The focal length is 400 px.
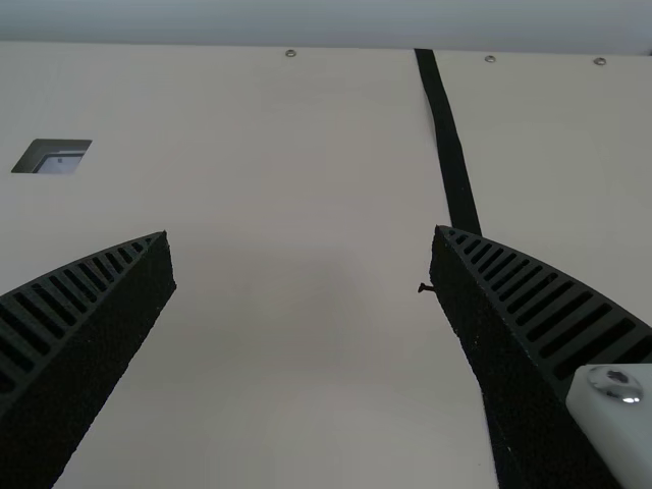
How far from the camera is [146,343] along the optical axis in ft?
0.93

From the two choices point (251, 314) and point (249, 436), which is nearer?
point (249, 436)

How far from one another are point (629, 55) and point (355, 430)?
63.6cm

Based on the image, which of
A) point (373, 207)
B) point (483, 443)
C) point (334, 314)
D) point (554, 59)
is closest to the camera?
point (483, 443)

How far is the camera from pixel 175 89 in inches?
18.46

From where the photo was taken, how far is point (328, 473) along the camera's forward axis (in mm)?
235

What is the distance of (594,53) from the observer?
0.56 m

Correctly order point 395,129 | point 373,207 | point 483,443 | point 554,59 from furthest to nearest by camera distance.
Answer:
point 554,59
point 395,129
point 373,207
point 483,443

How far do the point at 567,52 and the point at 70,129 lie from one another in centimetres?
64.4

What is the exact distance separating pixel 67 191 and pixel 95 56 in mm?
246

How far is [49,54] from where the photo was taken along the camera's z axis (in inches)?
20.30

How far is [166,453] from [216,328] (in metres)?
0.08

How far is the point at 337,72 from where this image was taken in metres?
0.49

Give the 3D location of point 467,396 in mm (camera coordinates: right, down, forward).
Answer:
(92, 100, 261)

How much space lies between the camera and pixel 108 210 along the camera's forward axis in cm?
35.7

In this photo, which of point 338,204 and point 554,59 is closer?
point 338,204

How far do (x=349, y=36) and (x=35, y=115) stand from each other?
401 mm

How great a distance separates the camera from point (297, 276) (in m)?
0.32

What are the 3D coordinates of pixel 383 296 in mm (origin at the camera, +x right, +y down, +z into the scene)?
(43, 40, 305)

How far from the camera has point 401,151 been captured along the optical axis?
0.40 meters

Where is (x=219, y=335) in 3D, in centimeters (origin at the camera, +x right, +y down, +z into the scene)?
(-7.7, 6.6, 28.7)

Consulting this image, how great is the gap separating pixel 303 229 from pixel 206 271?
3.41 inches
